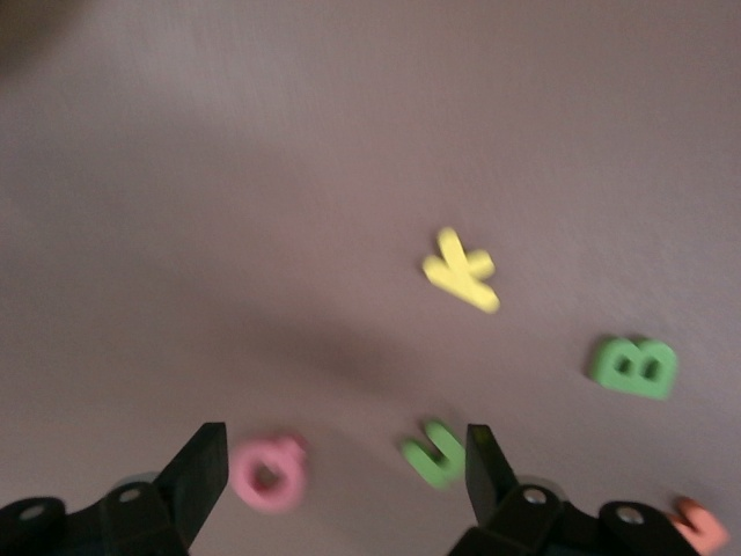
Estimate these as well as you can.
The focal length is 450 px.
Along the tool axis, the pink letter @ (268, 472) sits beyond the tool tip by 1.8 inches.
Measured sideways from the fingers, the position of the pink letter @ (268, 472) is 1.6 inches to the left.
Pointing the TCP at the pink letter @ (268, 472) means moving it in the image down.
